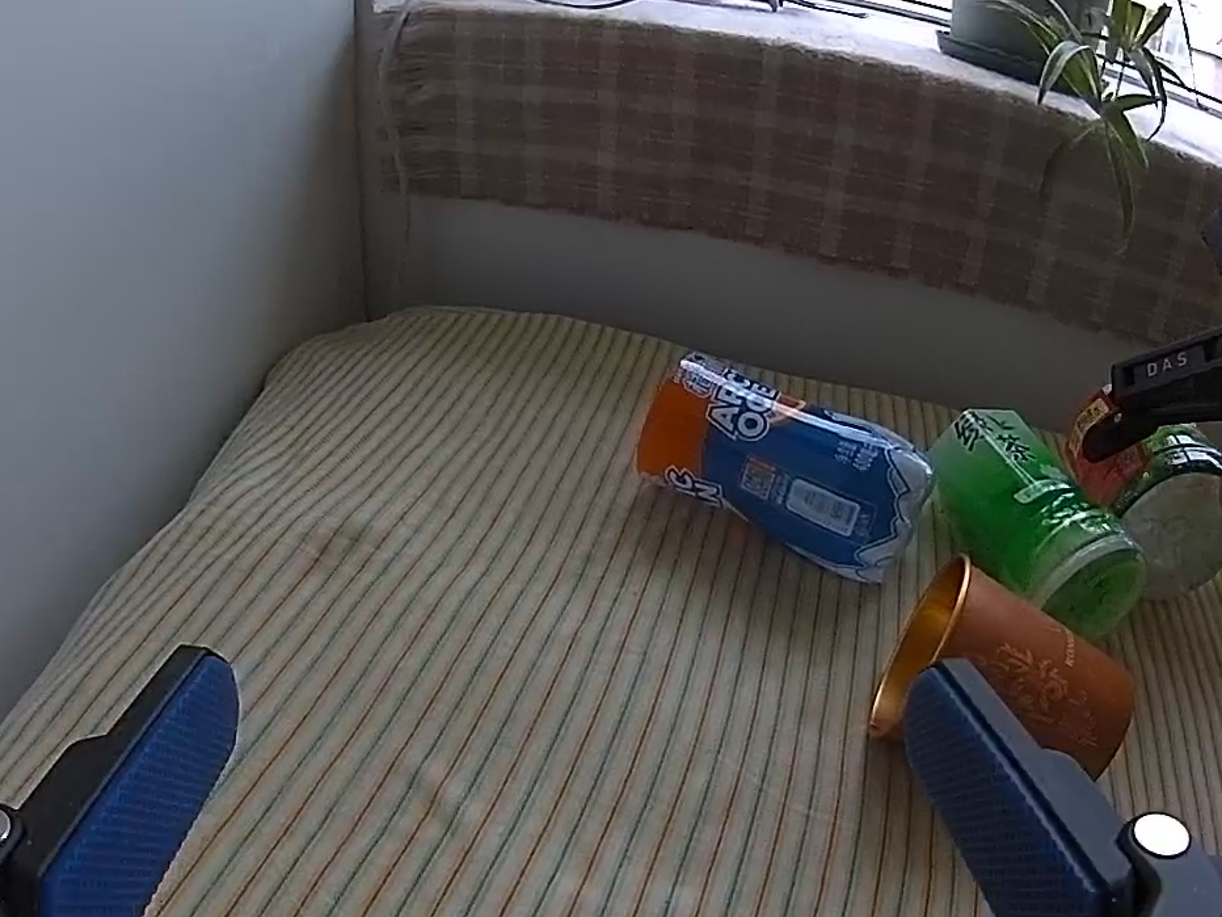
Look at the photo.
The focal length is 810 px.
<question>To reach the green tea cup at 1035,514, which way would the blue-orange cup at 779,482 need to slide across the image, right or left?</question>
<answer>right</answer>
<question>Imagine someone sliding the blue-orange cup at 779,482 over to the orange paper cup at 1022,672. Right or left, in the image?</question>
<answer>right</answer>
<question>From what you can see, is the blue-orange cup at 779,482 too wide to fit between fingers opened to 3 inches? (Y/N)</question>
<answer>N</answer>
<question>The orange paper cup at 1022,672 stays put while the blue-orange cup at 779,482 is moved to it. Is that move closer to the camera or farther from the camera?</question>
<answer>closer</answer>
